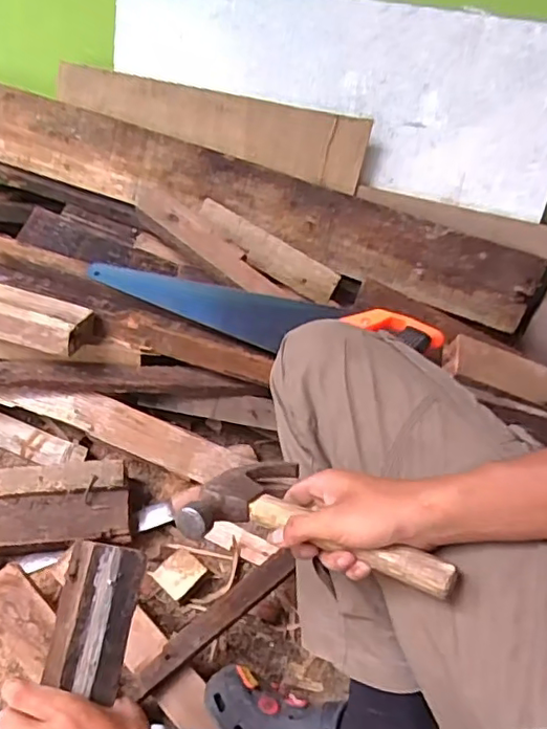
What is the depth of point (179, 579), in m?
0.787
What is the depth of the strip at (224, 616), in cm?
70.8
